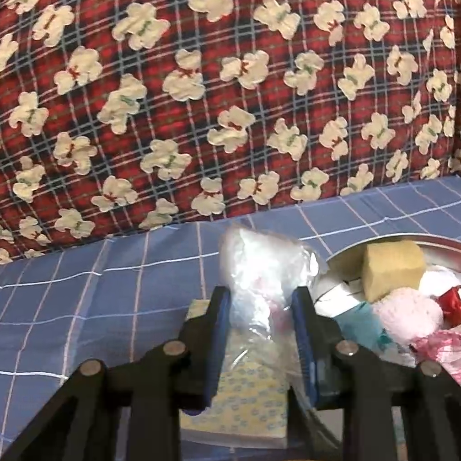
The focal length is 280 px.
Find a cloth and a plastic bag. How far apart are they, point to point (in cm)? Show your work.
Cloth: pixel (104, 73), depth ~ 29.8 cm
Plastic bag: pixel (262, 265), depth ~ 12.2 cm
Gap across the image ~ 31.0 cm
Depth gap = 29.8 - 12.2 = 17.6 cm
Total distance = sqrt(gap across the image**2 + depth gap**2) = sqrt(31.0**2 + 17.6**2) = 35.6 cm
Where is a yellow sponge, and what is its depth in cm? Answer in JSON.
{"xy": [392, 265], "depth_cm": 26.2}
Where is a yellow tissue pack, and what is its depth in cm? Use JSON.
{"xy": [247, 412], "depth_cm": 15.7}
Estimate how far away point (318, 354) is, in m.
0.078
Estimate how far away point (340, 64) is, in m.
0.404
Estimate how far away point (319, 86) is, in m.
0.416
